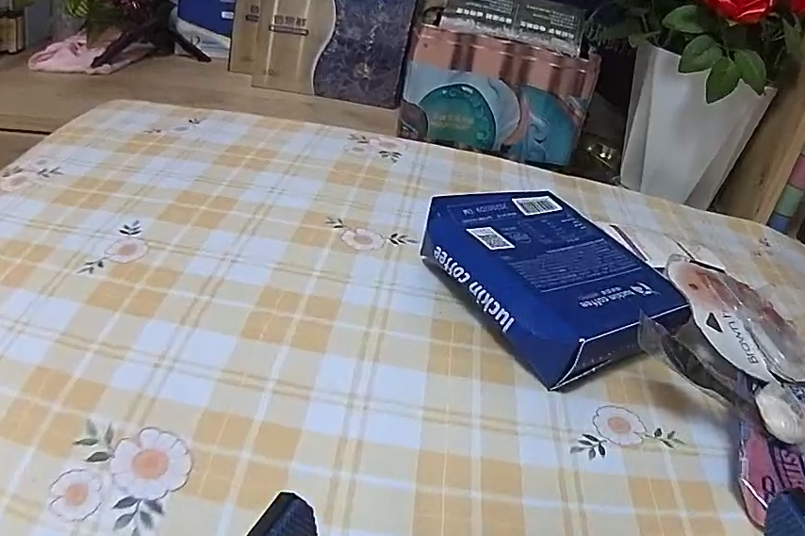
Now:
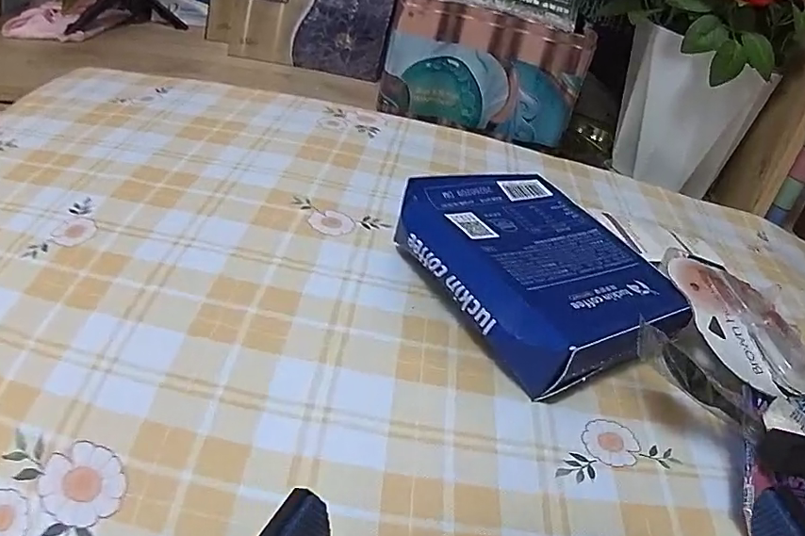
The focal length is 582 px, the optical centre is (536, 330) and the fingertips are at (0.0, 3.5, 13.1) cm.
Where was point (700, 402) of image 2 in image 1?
[699, 388]
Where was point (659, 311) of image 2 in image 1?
[659, 308]
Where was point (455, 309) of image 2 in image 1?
[478, 311]
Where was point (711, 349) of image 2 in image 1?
[709, 342]
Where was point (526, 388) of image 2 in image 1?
[542, 379]
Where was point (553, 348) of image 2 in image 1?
[565, 340]
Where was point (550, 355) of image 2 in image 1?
[562, 347]
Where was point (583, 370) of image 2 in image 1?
[592, 362]
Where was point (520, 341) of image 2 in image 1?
[536, 336]
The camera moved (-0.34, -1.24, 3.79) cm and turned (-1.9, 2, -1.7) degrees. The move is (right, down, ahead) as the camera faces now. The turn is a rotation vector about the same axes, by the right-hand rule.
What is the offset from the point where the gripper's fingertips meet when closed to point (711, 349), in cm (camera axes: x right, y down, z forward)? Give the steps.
Match in image 1: (709, 342)
Lens distortion: small
Without the rotation = (709, 342) rotated by (1.9, -2, 1.7) degrees = (687, 327)
Shift in x = 687 − 711 = -24 px
Pixels from centre = 687 − 536 = 151 px
Depth = (focal length × move right − pixels from centre × move ahead) ÷ shift = (582 × (-0.34) − 151 × 3.79) ÷ (-24) = (-197.88 − 572.29) ÷ (-24) = -770.17 ÷ (-24) = 32.1 cm
Right of the camera ≈ 10.0 cm
Down from the camera ≈ 1.1 cm
Offset = (right, down, depth) − fingertips = (10.0, 1.1, 32.1) − (0.0, 3.5, 13.1) = (10.0, -2.4, 19.0) cm
Between the fingers? no
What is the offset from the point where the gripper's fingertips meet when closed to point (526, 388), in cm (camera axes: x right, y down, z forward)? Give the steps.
Match in image 1: (542, 379)
Lens distortion: small
Without the rotation = (542, 379) rotated by (1.9, -2, 1.7) degrees = (521, 359)
Shift in y = 359 − 388 = -29 px
Pixels from centre = 359 − 330 = 29 px
Depth = (focal length × move down − pixels from centre × move ahead) ÷ shift = (582 × (-1.24) − 29 × 3.79) ÷ (-29) = (-721.68 − 109.91) ÷ (-29) = -831.59 ÷ (-29) = 28.7 cm
Right of the camera = (x − centre x) × depth ÷ focal length = (526 − 536) × 28.7 ÷ 582 = -0.5 cm
Down from the camera = (y − centre y) × depth ÷ focal length = (388 − 330) × 28.7 ÷ 582 = 2.9 cm
Offset = (right, down, depth) − fingertips = (-0.5, 2.9, 28.7) − (0.0, 3.5, 13.1) = (-0.5, -0.6, 15.6) cm
Between the fingers? no
